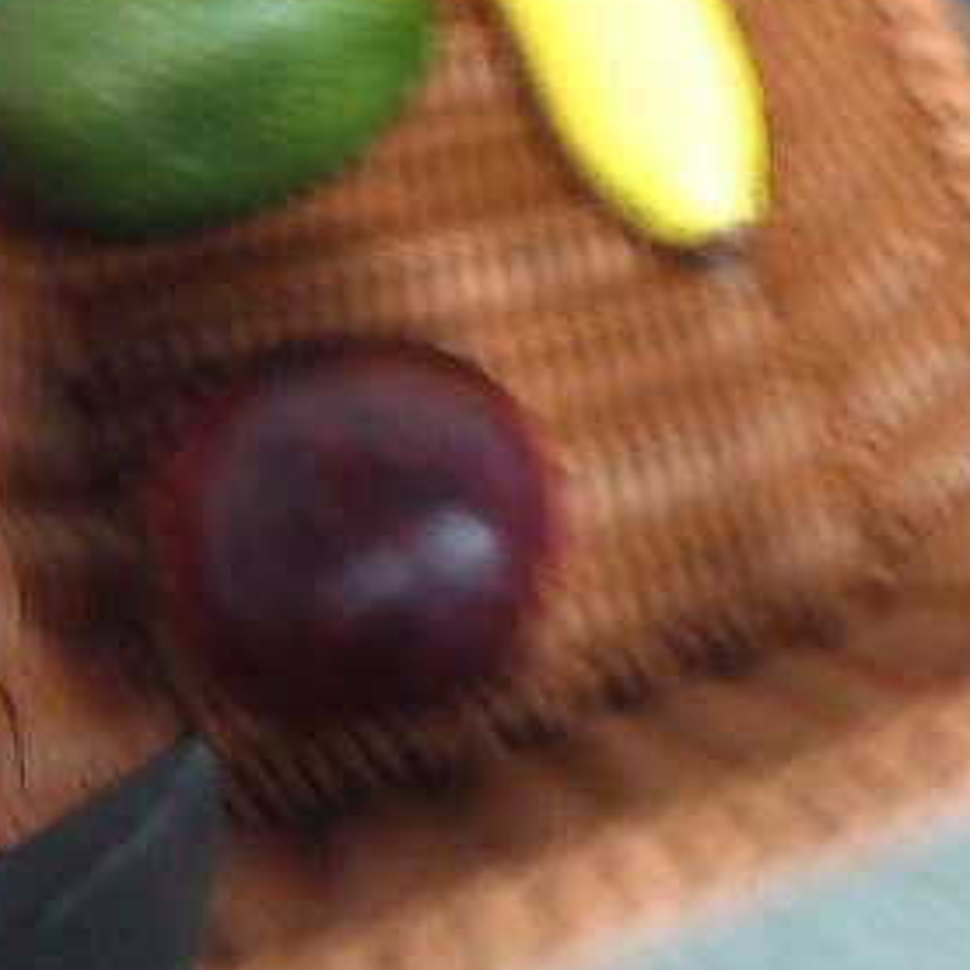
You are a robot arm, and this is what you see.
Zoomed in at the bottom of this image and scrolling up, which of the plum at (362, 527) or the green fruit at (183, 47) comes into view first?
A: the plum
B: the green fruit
A: the plum

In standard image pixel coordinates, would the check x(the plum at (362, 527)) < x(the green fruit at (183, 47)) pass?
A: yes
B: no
B: no

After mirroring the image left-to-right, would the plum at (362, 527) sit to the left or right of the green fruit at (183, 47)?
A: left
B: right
A: left

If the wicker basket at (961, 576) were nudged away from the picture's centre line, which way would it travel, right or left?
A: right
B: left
A: right

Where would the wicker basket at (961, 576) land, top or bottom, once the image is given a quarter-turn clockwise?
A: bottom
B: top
A: bottom

